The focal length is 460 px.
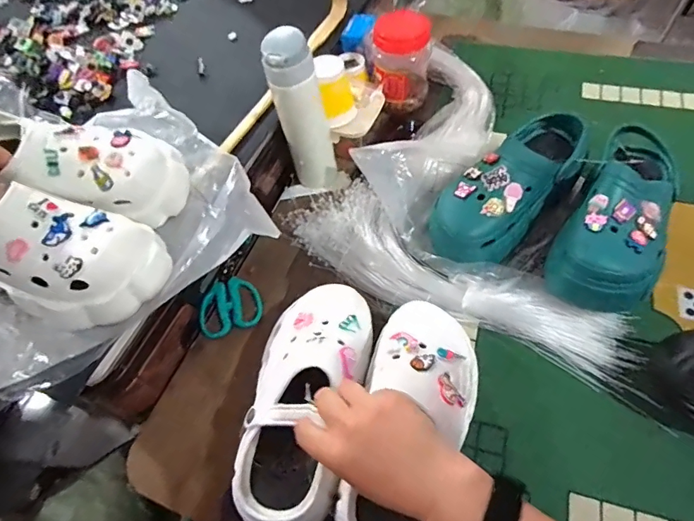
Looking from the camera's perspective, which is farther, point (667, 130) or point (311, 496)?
point (667, 130)

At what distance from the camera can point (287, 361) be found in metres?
0.473

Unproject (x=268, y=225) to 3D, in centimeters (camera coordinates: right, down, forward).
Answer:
(-9.5, -4.3, 56.2)

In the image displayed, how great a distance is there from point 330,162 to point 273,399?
0.397 meters

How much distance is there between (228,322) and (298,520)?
0.267m

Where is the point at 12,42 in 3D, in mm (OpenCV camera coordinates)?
(-566, -369, 784)

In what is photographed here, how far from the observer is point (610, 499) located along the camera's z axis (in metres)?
0.463

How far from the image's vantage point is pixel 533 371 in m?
0.537

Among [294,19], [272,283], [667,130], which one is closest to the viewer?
[272,283]

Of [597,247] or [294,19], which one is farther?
[294,19]

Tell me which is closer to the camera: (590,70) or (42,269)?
(42,269)

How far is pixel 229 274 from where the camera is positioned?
656 mm

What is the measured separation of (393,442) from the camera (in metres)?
0.337

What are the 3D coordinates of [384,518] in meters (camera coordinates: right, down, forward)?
(0.034, 0.231, 0.416)

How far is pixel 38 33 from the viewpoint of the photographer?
0.795 metres

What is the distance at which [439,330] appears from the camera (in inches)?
19.51

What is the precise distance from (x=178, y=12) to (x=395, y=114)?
434 millimetres

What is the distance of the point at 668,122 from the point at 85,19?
1003 millimetres

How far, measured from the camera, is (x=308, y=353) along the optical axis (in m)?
0.463

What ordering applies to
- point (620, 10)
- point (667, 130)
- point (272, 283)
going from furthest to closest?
point (620, 10) → point (667, 130) → point (272, 283)

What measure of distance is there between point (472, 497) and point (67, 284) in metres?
0.406

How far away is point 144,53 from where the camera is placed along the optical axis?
0.772 m

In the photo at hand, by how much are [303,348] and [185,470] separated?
0.194m
